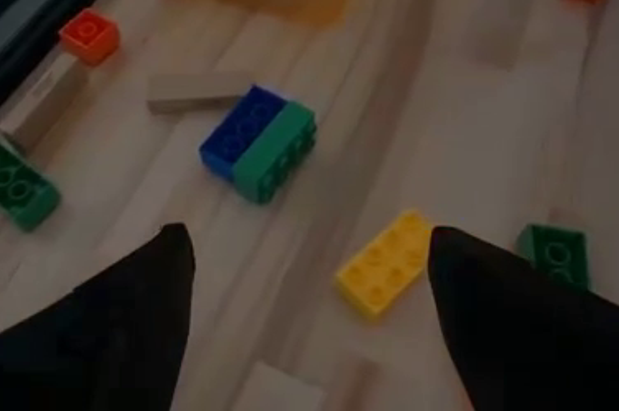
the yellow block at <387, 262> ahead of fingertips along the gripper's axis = 17.0 centimetres
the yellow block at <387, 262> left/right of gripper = right
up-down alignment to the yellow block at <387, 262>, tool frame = down by 10.2 centimetres
